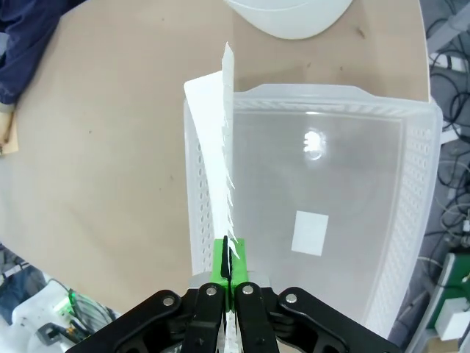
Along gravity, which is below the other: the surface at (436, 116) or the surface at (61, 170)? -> the surface at (61, 170)
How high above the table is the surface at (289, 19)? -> 0.03 metres
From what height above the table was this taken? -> 0.28 metres
